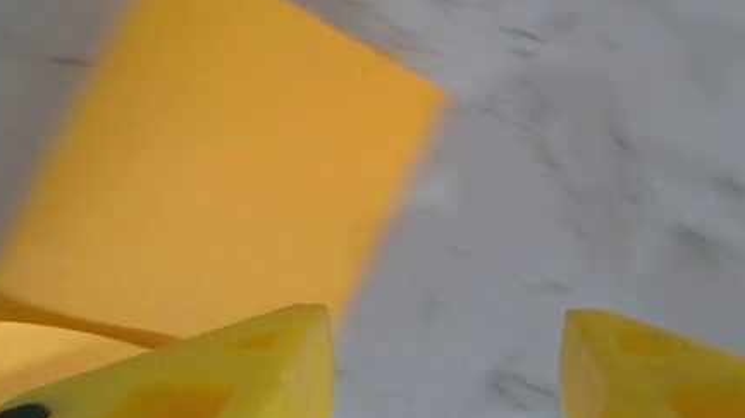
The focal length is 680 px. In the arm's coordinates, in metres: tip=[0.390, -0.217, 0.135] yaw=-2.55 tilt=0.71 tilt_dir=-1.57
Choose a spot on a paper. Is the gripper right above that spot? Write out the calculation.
Paper: pixel (221, 171)
Spot straight below the gripper: (281, 251)
Offset right in the picture ≈ -0.018 m
Offset up in the picture ≈ 0.024 m
Picture right, in the arm's axes = (cos(yaw), sin(yaw)) = (cos(-2.55), sin(-2.55)) = (-0.830, -0.558)
Picture up, in the arm's axes = (-sin(yaw), cos(yaw)) = (0.558, -0.830)
Move = offset right × picture right + offset up × picture up = -0.018 × (-0.830, -0.558) + 0.024 × (0.558, -0.830) = (0.028, -0.010) m
Target = tip + move = (0.390, -0.217) + (0.028, -0.010) = (0.418, -0.227) m
Length of the move = √(0.028² + (-0.010)²) = 0.030 m
Lined up (within 0.02 m)? 0.030 ≥ 0.02, so no
